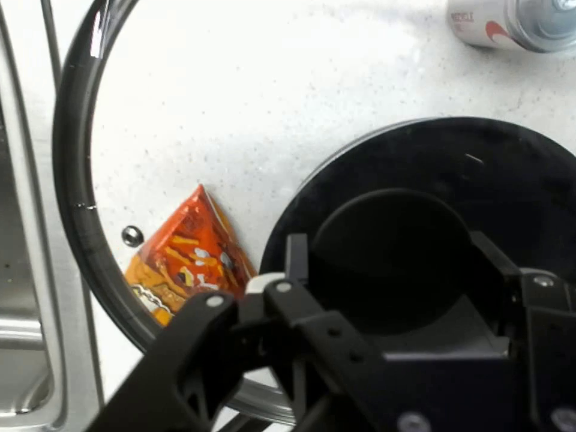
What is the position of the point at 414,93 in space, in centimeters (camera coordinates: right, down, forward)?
(9.9, -9.5, 33.6)

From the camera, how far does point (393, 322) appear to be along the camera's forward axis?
15.4 centimetres

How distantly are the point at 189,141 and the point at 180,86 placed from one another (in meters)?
0.043

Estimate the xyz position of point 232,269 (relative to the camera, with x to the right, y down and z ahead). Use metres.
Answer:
(-0.045, 0.044, 0.362)

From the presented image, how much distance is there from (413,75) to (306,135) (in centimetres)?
9.4

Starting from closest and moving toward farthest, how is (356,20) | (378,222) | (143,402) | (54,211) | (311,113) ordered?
(143,402) < (378,222) < (356,20) < (311,113) < (54,211)

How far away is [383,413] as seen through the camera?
71 mm

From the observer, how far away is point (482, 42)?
0.926 ft

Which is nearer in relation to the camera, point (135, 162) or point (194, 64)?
point (194, 64)

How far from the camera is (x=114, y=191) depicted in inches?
14.53

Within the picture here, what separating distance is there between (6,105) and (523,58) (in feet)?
1.302

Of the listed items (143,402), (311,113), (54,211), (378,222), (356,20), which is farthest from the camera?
(54,211)

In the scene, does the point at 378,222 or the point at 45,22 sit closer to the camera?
the point at 378,222

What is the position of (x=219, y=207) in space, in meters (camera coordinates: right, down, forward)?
(-0.058, -0.007, 0.374)

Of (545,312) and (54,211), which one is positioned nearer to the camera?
(545,312)

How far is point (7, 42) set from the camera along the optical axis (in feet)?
1.064

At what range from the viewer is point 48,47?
0.325 meters

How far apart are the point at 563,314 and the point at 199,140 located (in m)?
0.299

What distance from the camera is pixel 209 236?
1.149 feet

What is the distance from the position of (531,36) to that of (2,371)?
1.986 feet

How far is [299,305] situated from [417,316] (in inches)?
2.38

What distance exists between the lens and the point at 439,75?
13.02 inches

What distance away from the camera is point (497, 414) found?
7.7cm
